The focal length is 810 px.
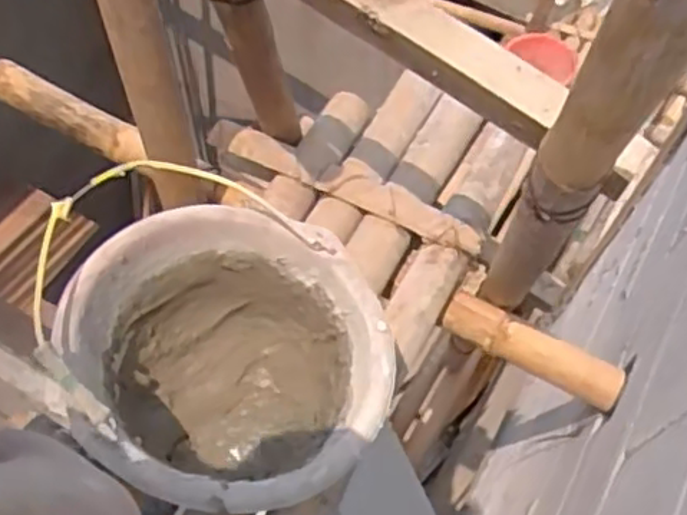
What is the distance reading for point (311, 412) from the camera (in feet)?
2.666

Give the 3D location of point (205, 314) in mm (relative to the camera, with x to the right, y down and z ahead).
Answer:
(-144, 60, 843)

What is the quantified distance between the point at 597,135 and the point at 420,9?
0.246 m

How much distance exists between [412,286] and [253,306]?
213 millimetres

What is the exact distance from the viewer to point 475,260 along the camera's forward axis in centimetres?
105.5

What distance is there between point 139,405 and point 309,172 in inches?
14.77

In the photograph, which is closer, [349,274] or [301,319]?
[349,274]

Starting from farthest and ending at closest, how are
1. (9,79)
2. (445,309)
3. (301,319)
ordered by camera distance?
1. (9,79)
2. (445,309)
3. (301,319)

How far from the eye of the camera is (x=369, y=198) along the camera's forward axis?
1.014 meters

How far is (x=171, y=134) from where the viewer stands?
0.899 meters

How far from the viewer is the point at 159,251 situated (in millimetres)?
773

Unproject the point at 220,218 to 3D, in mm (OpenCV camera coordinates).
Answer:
(-118, -37, 772)

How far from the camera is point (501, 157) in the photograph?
1.096m

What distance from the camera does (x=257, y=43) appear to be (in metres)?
0.837

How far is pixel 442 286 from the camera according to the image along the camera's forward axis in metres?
0.978

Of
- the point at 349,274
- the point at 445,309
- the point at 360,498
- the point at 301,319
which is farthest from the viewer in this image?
the point at 360,498

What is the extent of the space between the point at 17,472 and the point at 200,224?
0.411 m

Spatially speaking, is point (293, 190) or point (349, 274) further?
point (293, 190)

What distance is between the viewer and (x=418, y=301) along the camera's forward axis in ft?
3.156

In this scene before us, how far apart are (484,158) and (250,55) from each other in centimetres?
37.2

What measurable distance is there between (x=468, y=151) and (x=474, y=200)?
0.251ft

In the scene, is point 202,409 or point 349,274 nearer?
point 349,274

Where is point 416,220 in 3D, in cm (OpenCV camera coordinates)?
(9.1, -4.6, 100.9)
